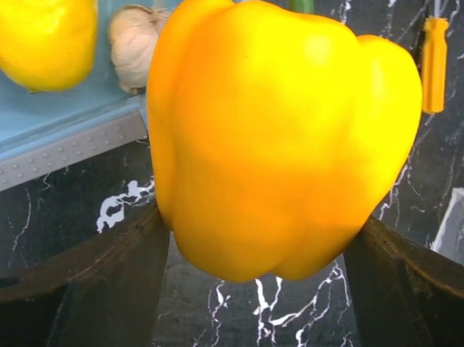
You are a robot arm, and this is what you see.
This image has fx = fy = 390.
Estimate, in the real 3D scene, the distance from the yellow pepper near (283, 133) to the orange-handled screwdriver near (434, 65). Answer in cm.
23.3 cm
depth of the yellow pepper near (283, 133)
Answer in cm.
Somewhere near 9.5 cm.
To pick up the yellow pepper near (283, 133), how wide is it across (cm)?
It measures about 7.4 cm.
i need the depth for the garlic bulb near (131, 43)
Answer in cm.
Roughly 20.3 cm from the viewpoint.
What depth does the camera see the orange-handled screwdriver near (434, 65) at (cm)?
Looks like 28.4 cm.
